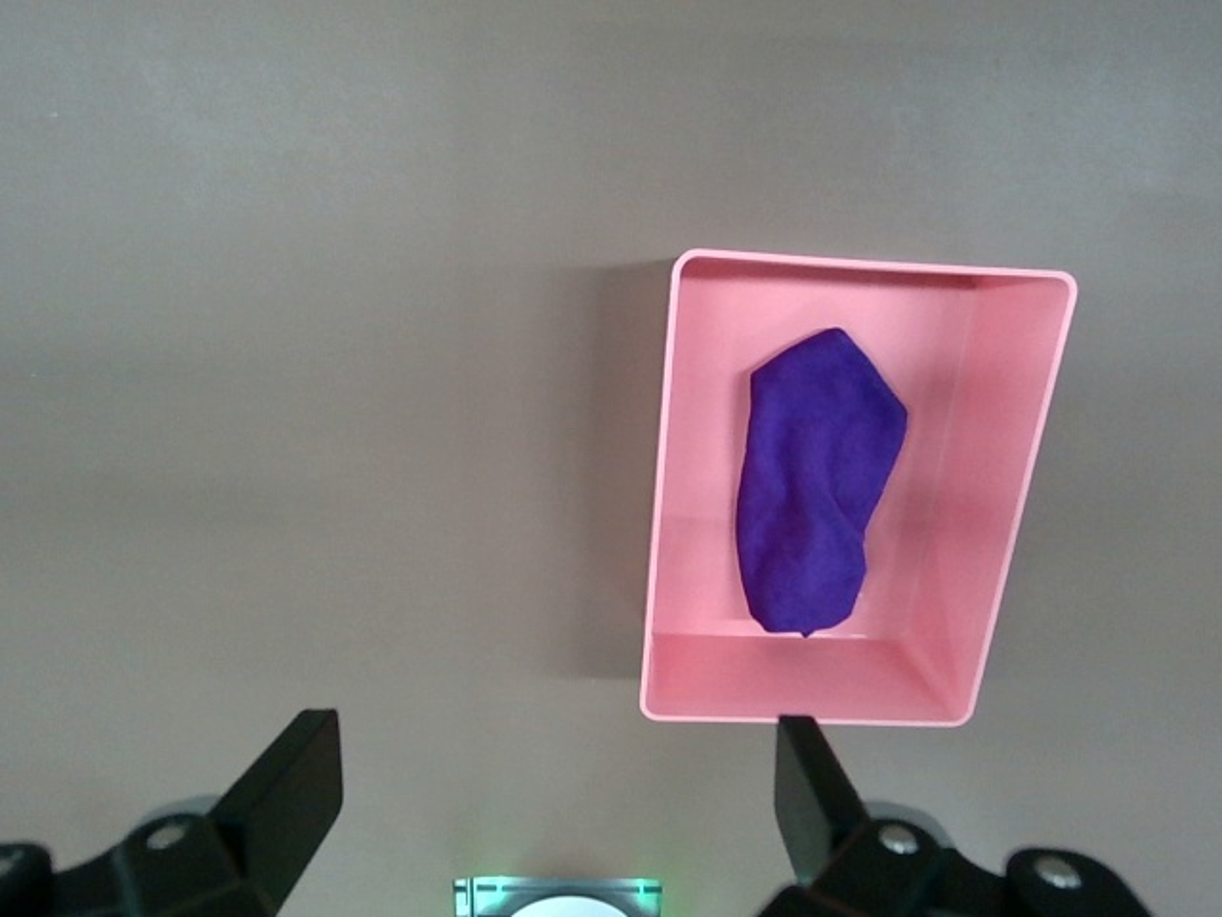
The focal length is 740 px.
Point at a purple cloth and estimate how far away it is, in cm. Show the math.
Pixel: (825, 430)
Edges: (802, 633), (836, 329)
Apparent span = sqrt((836 - 802)**2 + (633 - 329)**2) = 306 px
True span ~ 23.2 cm
Distance = focal length * true span / apparent span = 740 * 23.2 / 306 = 56.1 cm
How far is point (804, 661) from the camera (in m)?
0.586
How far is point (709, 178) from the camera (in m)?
0.501
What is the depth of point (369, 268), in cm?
51.1
